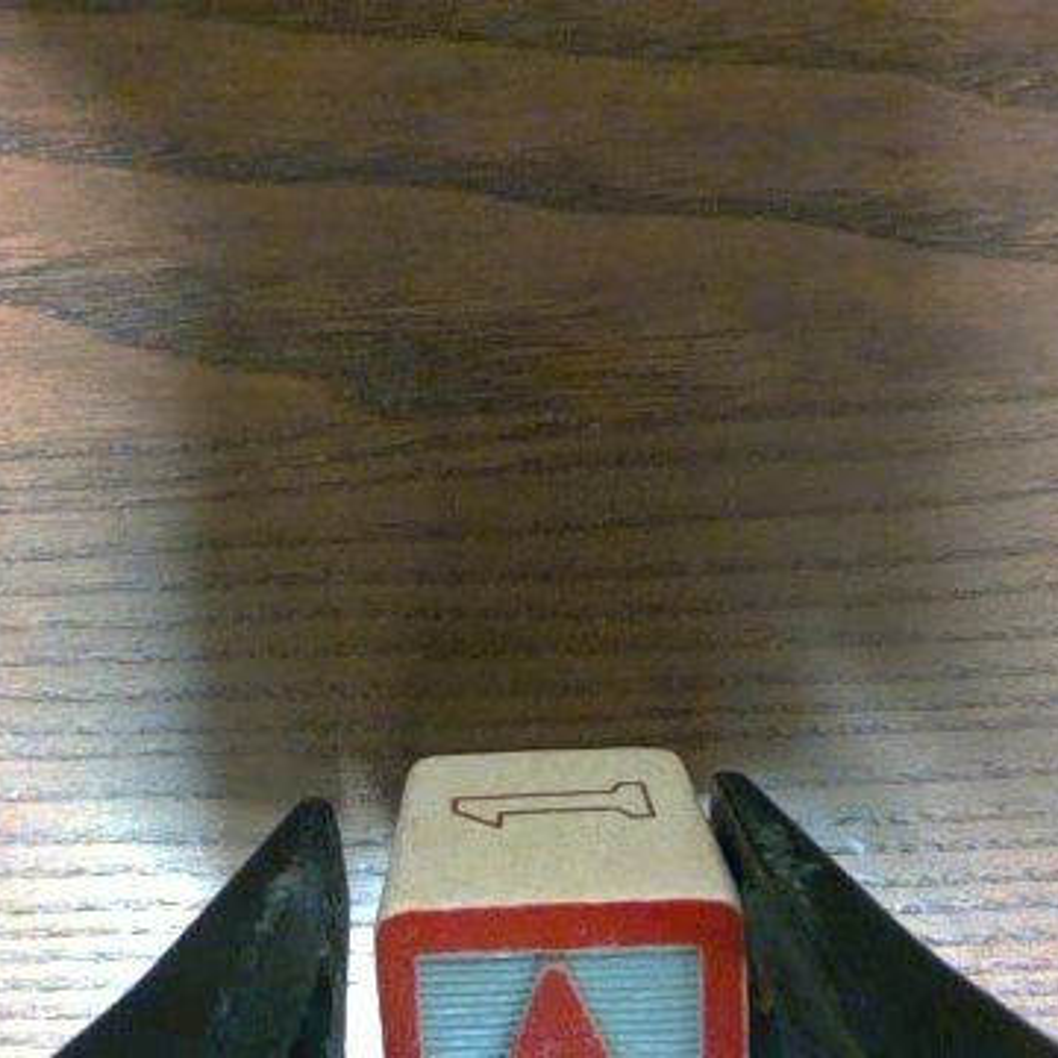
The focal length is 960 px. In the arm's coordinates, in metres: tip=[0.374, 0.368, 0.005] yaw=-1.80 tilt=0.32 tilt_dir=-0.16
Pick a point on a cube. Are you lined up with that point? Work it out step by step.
Cube: at (556, 912)
Going straight down, the gripper lands at: (496, 875)
Error right in the image ≈ 0.005 m
Error up in the image ≈ 0.006 m, after correcting for the viewing angle (in raw pixels, the point is below the landing spot)
Image right, in the arm's axes = (cos(yaw), sin(yaw)) = (cos(-1.80), sin(-1.80)) = (-0.227, -0.974)
Image up, in the arm's axes = (-sin(yaw), cos(yaw)) = (0.974, -0.227)
Move = error right × image right + error up × image up = 0.005 × (-0.227, -0.974) + 0.006 × (0.974, -0.227) = (0.005, -0.006) m
Goal = tip + move = (0.374, 0.368) + (0.005, -0.006) = (0.379, 0.362) m
Length of the move = √(0.005² + (-0.006)²) = 0.008 m
Lined up (within 0.02 m)? 0.008 < 0.02, so yes
